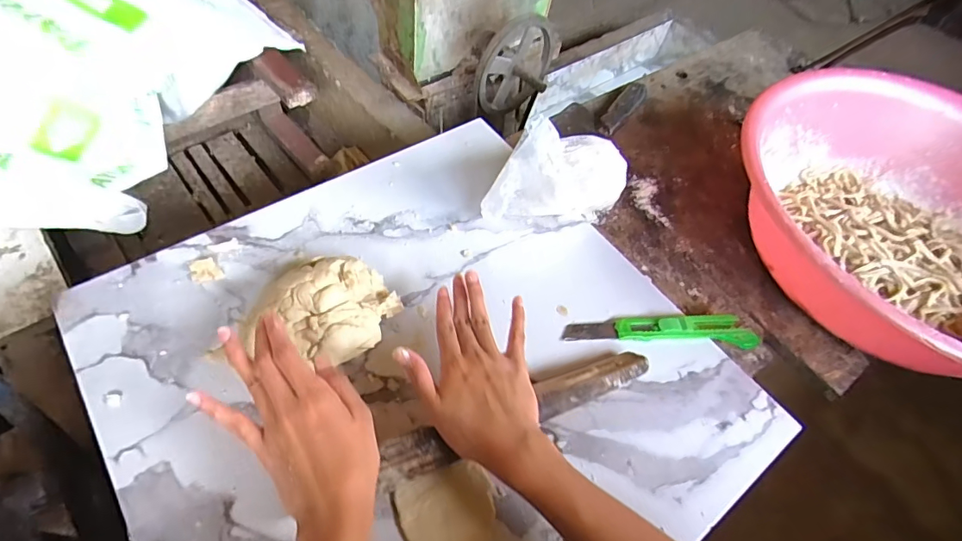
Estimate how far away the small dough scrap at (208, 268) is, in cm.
47.0
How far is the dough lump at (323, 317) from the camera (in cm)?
43.4
